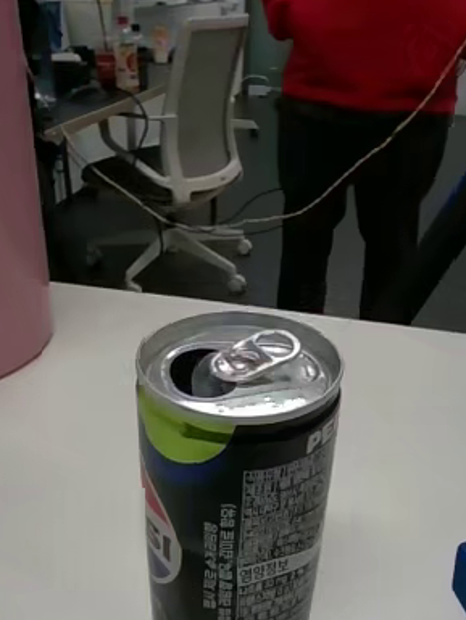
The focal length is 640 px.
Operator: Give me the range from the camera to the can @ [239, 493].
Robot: Somewhere near 14.8 centimeters.
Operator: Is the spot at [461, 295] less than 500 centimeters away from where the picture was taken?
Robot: Yes
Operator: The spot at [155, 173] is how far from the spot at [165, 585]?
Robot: It's about 217.6 centimeters.
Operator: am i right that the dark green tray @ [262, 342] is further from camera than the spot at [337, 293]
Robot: I don't see the dark green tray anywhere in the frame.
